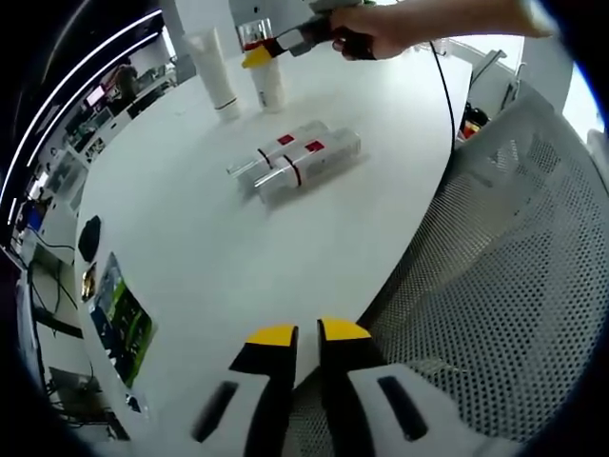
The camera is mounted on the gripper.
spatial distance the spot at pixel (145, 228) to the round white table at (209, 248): 0.13 m
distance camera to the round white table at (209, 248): 0.18 m
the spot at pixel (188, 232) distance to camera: 0.19 m
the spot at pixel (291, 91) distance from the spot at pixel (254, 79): 0.12 m
